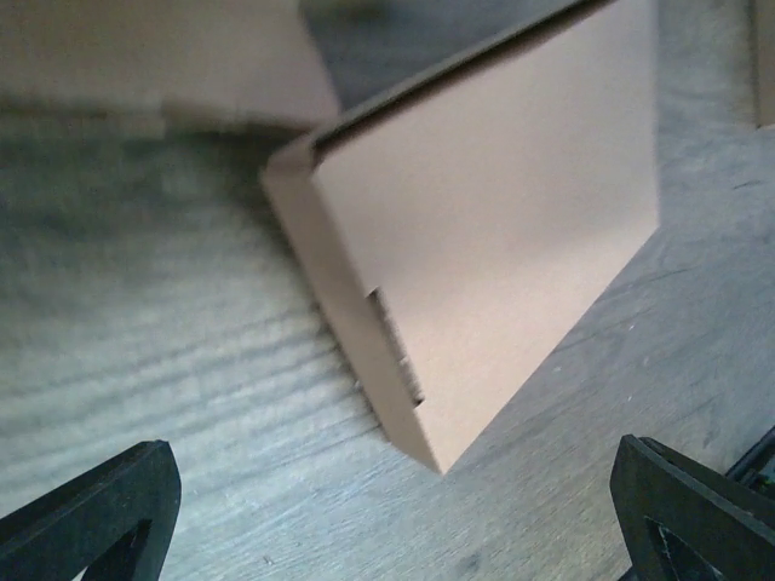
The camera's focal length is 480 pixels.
<question>The gripper tips — how far from the paper box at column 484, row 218?</question>
<answer>about 103 mm</answer>
